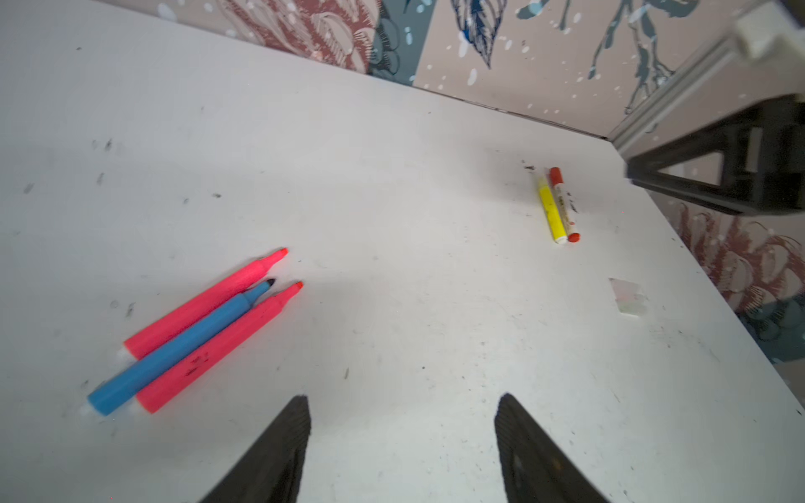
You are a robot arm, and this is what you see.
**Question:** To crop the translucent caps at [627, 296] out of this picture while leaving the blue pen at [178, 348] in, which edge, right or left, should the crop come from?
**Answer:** Right

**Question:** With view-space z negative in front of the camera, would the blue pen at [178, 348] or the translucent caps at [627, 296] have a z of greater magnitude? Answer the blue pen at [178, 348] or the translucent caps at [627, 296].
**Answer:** The translucent caps

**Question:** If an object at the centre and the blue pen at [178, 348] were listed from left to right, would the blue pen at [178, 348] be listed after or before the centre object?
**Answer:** Before

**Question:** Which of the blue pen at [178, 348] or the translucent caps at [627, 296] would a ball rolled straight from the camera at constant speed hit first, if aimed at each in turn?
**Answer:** The blue pen

